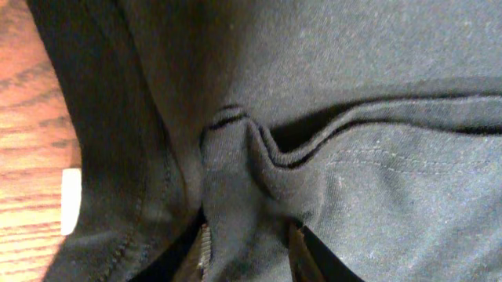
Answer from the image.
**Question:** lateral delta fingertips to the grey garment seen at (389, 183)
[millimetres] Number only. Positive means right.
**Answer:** 56

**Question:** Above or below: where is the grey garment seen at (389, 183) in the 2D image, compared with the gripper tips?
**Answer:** above

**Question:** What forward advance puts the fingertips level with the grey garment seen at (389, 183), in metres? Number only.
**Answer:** 0.013

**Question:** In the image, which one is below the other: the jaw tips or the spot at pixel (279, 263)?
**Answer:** the spot at pixel (279, 263)

